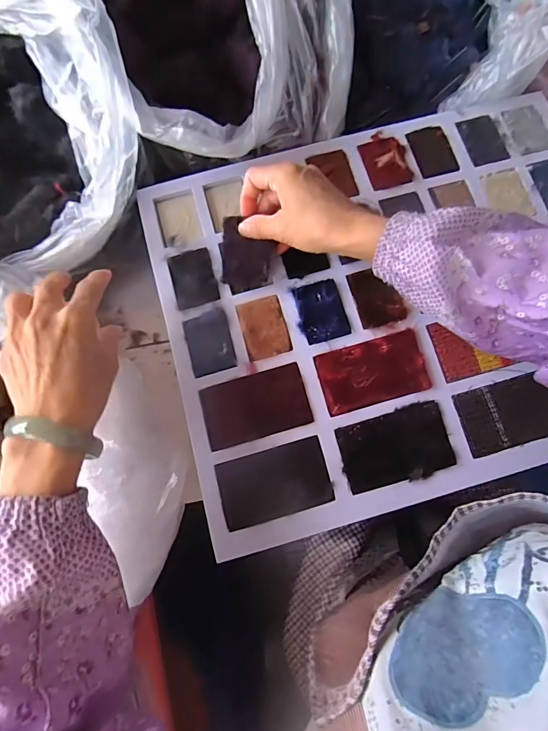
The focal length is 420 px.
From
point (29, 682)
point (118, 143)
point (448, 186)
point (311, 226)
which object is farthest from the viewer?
point (448, 186)

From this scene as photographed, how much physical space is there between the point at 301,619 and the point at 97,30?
608 mm

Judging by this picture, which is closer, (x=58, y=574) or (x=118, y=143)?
(x=58, y=574)

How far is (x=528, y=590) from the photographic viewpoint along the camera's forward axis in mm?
203

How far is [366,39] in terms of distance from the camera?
43.0 centimetres

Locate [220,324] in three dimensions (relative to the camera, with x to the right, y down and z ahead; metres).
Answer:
(-0.047, -0.036, 0.373)

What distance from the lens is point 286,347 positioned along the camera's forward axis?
1.187 ft

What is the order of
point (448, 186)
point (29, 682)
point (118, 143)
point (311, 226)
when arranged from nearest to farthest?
point (29, 682), point (311, 226), point (118, 143), point (448, 186)

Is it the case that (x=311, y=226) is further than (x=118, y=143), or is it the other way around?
(x=118, y=143)

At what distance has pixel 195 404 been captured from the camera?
362mm

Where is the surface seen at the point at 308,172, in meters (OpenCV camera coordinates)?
(0.027, -0.150, 0.324)

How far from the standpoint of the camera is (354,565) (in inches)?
17.85

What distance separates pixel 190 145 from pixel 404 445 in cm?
31.1

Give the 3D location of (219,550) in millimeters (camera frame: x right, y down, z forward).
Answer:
(-43, 147, 333)

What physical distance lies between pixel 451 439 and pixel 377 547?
19.5cm

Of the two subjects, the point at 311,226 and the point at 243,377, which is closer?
the point at 311,226

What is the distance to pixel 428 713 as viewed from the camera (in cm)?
18.2

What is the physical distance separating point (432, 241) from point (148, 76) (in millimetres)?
332

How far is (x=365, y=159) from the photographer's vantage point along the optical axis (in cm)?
40.5

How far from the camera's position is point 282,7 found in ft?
1.224

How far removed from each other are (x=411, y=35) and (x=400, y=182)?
180 millimetres

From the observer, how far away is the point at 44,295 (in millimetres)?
296

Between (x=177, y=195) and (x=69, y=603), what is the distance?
34.9cm
